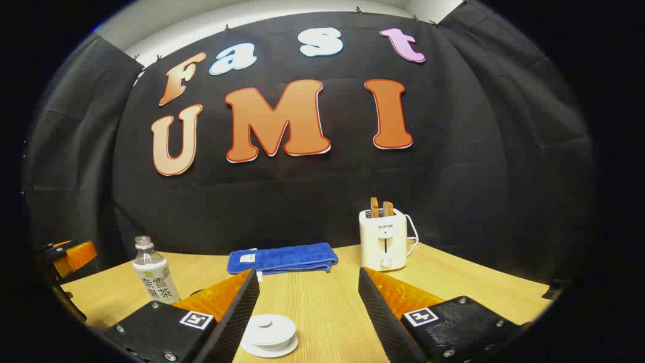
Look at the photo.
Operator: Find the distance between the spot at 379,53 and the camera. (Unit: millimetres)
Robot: 681 mm
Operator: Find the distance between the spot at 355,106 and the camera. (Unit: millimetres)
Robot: 683 mm
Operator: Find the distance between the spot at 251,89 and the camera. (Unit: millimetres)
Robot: 660 mm
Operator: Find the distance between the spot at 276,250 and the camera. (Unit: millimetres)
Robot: 647 mm
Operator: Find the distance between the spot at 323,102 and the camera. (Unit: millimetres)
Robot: 679 mm
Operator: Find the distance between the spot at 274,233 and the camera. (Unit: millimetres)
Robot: 689 mm
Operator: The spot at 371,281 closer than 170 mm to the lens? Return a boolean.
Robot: true
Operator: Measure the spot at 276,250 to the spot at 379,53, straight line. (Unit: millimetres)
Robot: 1042 mm
